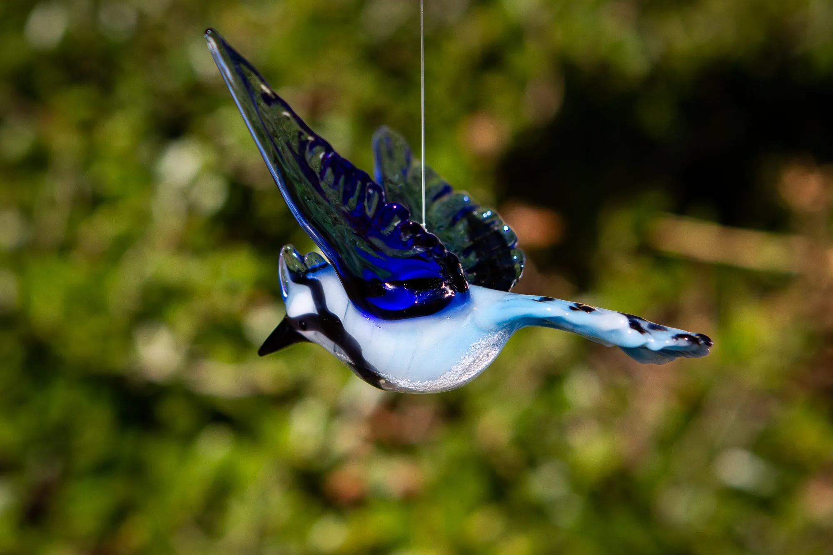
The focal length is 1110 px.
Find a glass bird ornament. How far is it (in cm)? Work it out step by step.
Pixel: (405, 262)
Endpoints: (209, 46), (704, 354)
Size in pixels = sqrt((704 - 209)^2 + (354 - 46)^2) = 583 px
True size ≈ 14.0 cm
Depth = focal length * true size / size in pixels = 1110 * 14.0 / 583 = 26.7 cm
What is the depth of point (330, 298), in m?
0.273
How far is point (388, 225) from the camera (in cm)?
26.4
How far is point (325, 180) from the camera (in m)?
0.258
